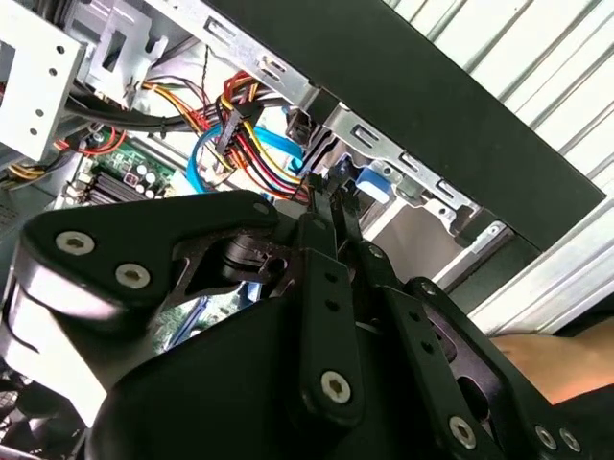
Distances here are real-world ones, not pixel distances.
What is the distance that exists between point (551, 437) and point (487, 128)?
0.381 feet

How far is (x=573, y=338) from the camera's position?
43.4cm

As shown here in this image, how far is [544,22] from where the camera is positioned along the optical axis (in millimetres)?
290

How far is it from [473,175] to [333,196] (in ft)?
0.21

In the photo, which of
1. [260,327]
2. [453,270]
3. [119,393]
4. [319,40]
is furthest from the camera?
[453,270]

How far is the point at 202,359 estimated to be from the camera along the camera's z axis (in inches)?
2.58

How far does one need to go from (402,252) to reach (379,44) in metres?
0.18

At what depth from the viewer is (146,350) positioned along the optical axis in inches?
2.77

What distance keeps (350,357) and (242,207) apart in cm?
5.4

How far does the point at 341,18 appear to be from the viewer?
0.445 feet

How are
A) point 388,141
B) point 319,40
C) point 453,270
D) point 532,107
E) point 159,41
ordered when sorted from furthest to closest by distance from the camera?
point 532,107 → point 159,41 → point 453,270 → point 388,141 → point 319,40

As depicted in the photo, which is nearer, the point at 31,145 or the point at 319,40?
the point at 319,40

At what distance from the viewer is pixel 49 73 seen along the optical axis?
15.6 cm

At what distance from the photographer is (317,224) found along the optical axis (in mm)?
126

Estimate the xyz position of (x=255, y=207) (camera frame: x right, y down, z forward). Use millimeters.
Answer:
(-15, -6, 112)

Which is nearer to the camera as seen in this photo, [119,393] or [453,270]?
[119,393]

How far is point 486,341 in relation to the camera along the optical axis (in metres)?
0.10

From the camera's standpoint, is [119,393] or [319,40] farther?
[319,40]

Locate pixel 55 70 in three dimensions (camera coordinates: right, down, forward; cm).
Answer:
(-10.4, -6.6, 15.6)

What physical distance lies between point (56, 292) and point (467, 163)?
0.503 ft

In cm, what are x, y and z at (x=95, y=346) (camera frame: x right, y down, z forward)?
(-3.7, 2.1, 6.6)

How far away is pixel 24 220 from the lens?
1.053 feet

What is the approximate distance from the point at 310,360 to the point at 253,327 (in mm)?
16
